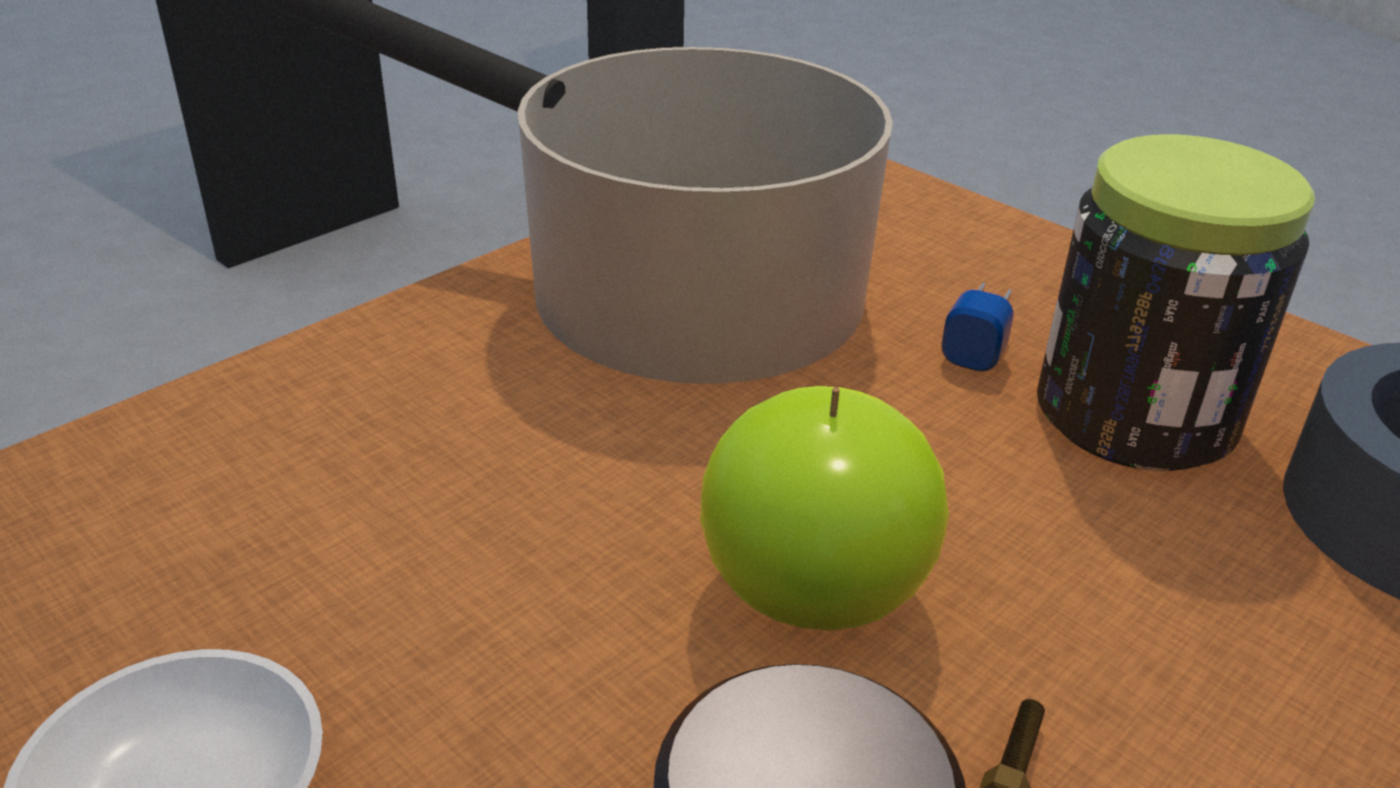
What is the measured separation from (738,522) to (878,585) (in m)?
0.05

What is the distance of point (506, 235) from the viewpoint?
2.60 m

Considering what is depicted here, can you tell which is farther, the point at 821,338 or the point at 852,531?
the point at 821,338

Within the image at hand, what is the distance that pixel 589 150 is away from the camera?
0.62m

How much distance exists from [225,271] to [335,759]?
228.0 centimetres

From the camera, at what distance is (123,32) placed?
11.820 ft

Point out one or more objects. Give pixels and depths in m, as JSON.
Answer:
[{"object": "charger", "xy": [977, 329], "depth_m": 0.535}, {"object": "jar", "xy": [1173, 299], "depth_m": 0.441}]

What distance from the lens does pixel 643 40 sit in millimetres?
2505

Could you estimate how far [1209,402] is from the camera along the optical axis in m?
0.47

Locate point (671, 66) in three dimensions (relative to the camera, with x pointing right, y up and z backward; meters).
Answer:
(-0.015, 0.169, -0.617)

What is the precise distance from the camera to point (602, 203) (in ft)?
1.62

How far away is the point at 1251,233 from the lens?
426mm

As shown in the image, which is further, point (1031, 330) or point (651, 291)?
point (1031, 330)

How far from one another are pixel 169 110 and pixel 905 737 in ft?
10.66

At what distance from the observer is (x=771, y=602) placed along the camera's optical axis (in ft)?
1.26

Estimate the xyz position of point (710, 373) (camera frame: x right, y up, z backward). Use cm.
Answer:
(0.5, 0.9, -53.1)

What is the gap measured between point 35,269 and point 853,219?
2387 mm

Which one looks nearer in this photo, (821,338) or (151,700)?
(151,700)
